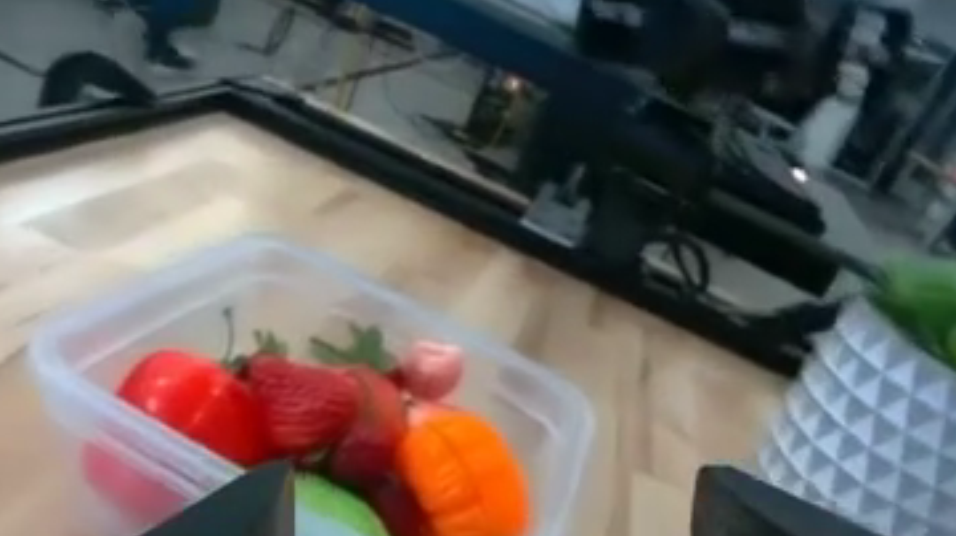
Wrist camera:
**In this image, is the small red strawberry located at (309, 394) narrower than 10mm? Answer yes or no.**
no

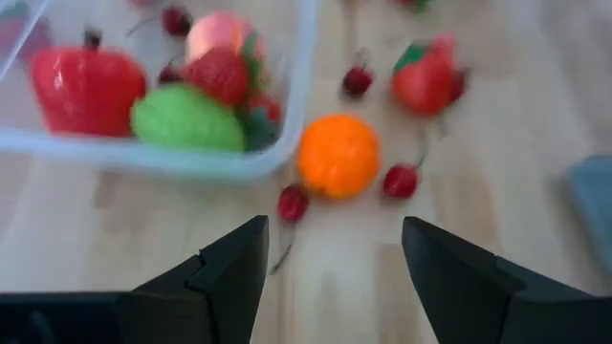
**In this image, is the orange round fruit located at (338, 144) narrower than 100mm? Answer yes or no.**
yes

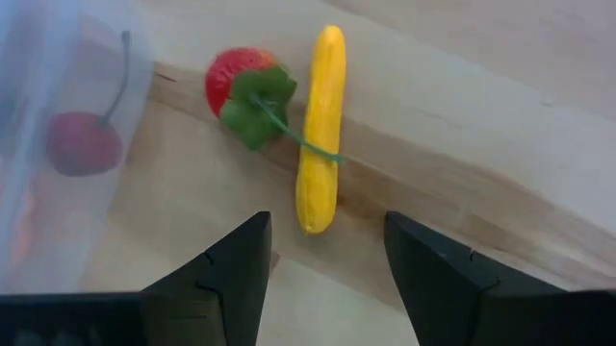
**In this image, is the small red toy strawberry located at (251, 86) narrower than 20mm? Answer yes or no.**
no

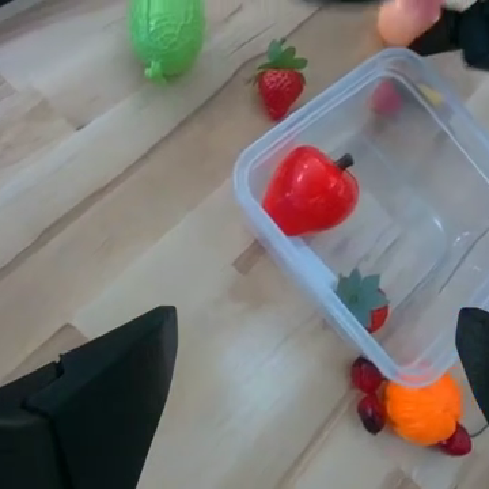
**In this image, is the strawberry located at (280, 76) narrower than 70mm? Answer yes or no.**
yes

